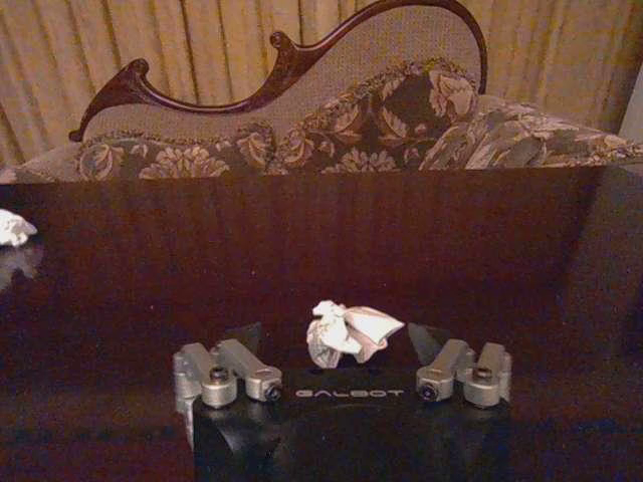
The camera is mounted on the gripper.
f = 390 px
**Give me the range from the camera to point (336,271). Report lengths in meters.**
Approx. 0.313 m.

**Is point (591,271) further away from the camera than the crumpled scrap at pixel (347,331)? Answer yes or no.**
Yes.

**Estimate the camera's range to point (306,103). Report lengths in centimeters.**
Approx. 151.5 cm.

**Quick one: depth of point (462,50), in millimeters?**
Approx. 1458 mm.

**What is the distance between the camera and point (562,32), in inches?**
Approx. 75.7 in.

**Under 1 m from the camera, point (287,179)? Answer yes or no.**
Yes.

